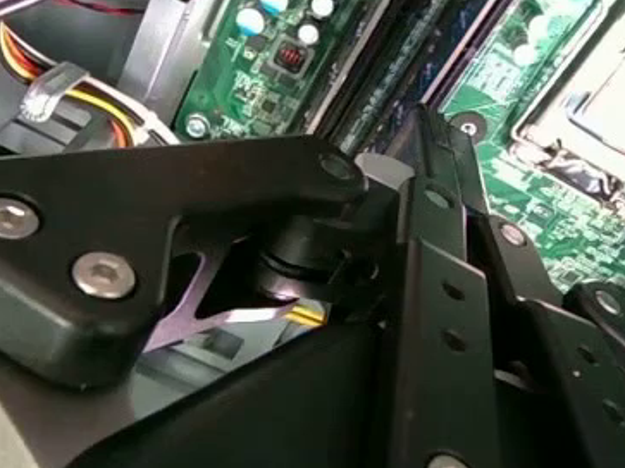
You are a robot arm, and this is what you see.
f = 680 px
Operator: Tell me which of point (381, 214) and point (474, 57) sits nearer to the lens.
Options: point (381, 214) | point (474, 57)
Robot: point (381, 214)
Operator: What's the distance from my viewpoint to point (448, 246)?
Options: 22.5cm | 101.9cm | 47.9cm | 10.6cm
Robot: 10.6cm
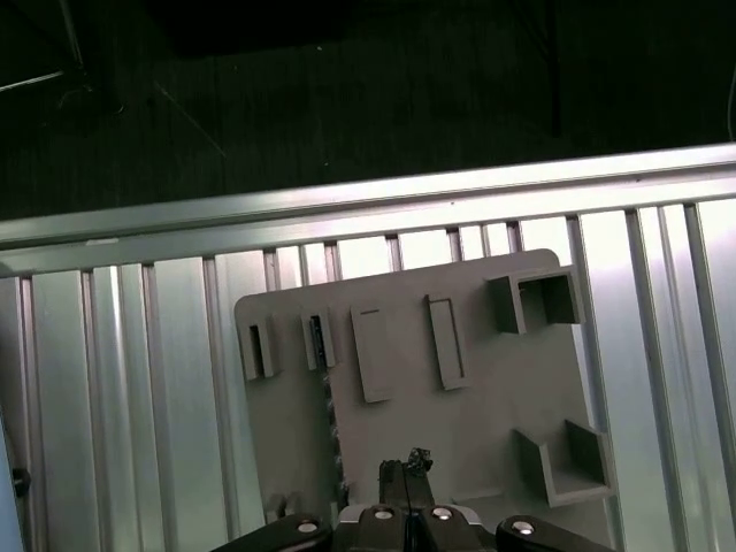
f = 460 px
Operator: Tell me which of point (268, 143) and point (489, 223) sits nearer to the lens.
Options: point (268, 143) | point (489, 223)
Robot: point (489, 223)
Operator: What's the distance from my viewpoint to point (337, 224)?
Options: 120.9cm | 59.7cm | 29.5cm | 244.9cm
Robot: 29.5cm
